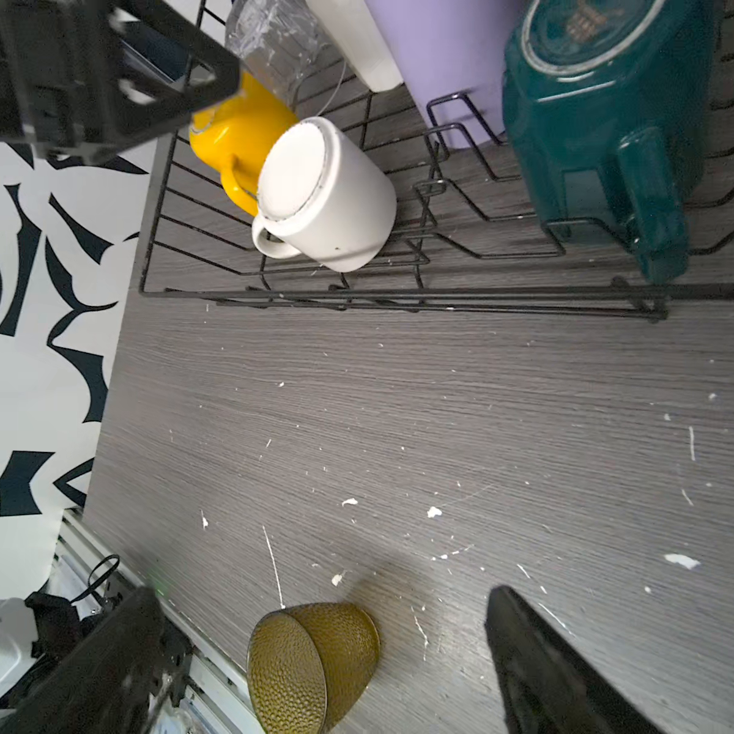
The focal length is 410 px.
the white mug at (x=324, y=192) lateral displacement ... Left 6 mm.
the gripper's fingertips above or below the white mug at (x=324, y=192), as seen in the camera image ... Below.
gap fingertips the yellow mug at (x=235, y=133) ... 347 mm.
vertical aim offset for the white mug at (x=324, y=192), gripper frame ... Up 64 mm.
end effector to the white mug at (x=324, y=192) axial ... 232 mm.
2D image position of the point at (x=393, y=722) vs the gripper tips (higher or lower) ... Lower.
